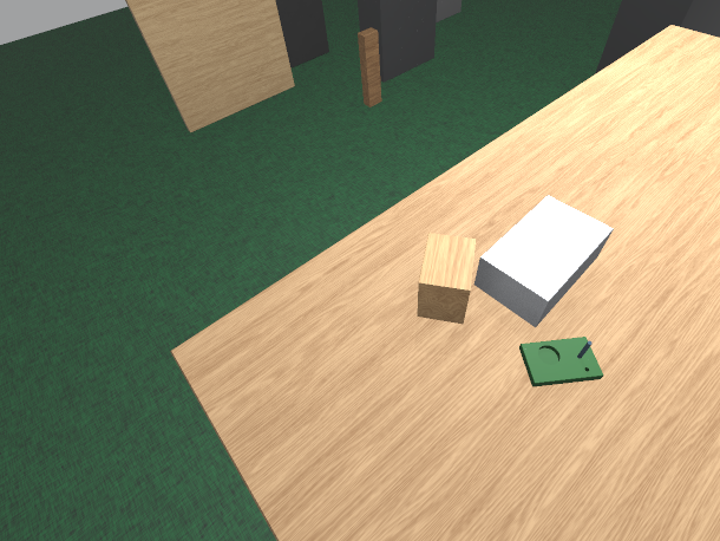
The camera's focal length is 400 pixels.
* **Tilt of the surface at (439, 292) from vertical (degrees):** 1
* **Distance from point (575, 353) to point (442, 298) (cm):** 16.9
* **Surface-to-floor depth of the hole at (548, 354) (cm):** 0.7
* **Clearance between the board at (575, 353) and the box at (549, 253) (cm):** 2.4
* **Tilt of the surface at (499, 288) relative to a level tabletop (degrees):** 90
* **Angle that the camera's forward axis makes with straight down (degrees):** 38
